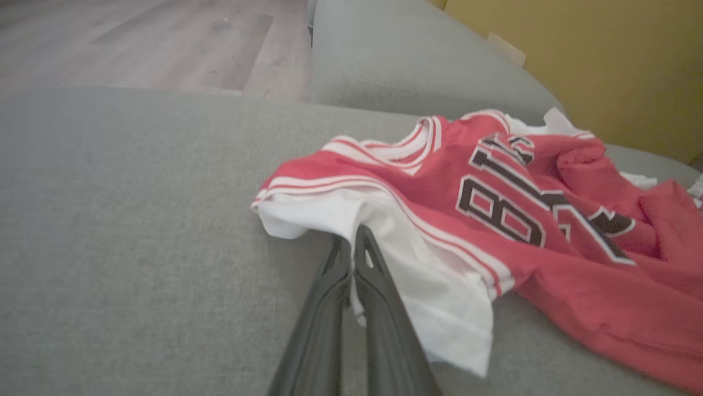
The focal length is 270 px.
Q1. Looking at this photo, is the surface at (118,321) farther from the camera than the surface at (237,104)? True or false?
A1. false

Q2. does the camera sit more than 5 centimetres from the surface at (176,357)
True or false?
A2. true

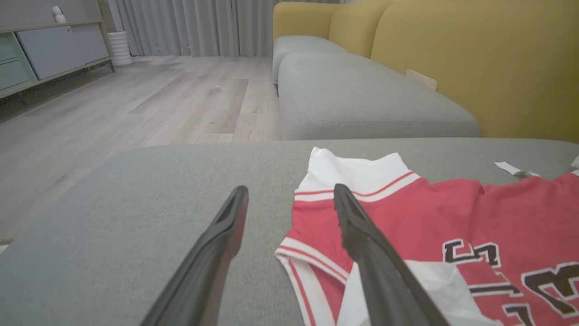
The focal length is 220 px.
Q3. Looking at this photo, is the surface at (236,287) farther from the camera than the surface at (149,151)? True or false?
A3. false

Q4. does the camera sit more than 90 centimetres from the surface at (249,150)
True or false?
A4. false

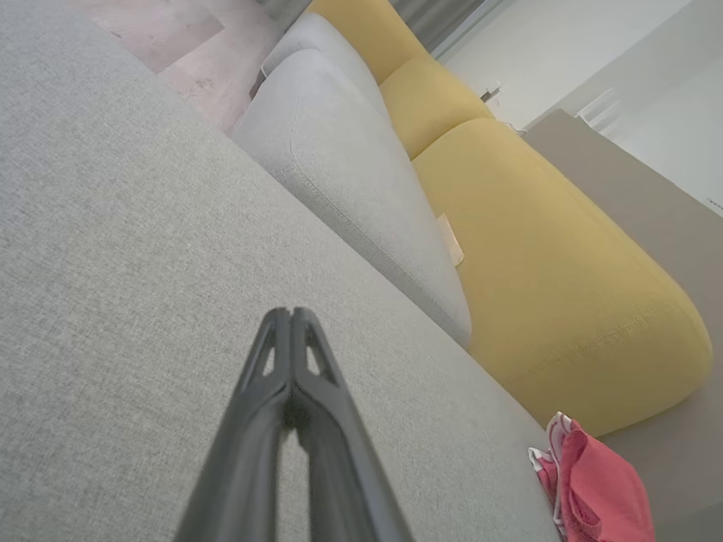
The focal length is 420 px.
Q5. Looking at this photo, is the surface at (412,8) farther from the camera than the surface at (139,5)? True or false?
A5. true

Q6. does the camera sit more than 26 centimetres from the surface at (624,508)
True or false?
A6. true

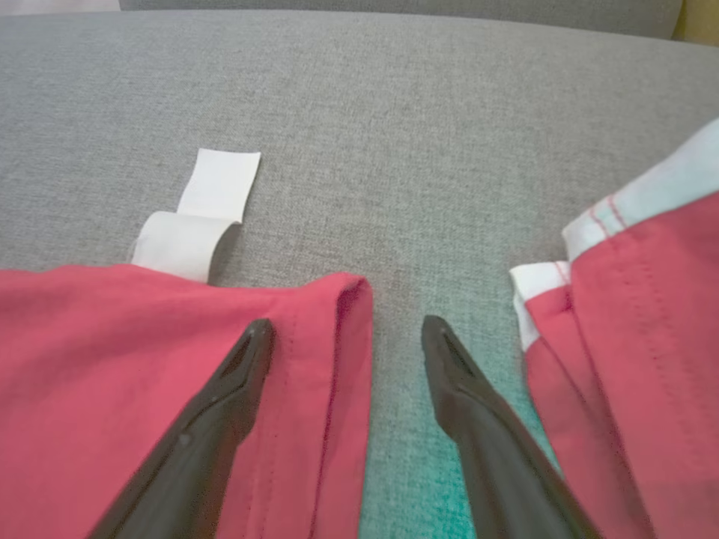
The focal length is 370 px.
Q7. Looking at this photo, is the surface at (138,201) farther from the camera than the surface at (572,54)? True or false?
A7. false

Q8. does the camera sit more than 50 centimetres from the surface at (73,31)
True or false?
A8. false

